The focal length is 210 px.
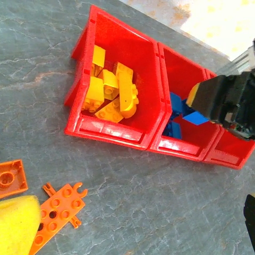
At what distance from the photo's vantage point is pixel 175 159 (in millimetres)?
372

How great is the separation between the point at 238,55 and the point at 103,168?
722 mm

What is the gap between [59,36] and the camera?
0.344m

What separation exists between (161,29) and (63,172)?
45.8 centimetres

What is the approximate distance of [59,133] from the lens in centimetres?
27.6

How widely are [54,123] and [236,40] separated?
685 millimetres

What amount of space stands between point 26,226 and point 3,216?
1.6 centimetres

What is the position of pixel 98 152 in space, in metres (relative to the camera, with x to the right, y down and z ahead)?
(-0.040, 0.035, 0.296)

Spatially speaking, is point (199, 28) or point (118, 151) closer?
point (118, 151)

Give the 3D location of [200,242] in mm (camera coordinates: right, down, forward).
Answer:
(118, 184, 326)

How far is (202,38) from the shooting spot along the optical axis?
2.178 feet

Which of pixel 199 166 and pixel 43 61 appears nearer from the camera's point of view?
pixel 43 61

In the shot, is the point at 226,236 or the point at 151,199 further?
the point at 226,236

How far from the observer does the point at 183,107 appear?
0.372 metres

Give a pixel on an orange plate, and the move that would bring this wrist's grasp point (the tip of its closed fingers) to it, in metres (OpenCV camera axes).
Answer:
[59,208], offset (-0.078, 0.050, 0.129)

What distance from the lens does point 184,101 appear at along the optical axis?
377 mm

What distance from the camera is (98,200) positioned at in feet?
0.876

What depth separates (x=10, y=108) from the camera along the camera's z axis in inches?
10.11
